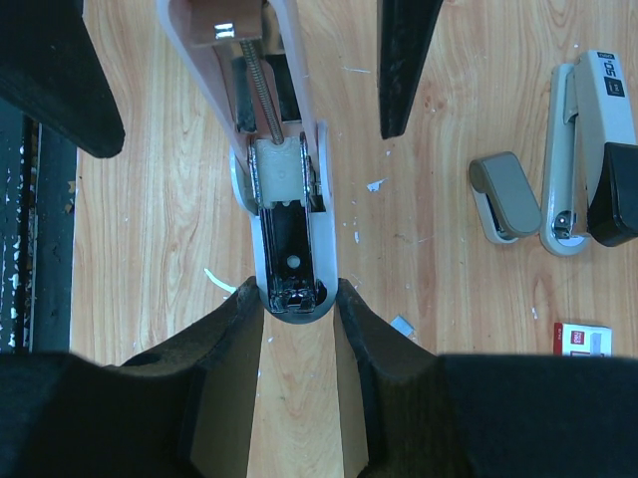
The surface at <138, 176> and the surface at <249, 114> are 22.9 cm apart.
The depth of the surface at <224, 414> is 7.3 cm.
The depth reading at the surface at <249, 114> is 9.5 cm.
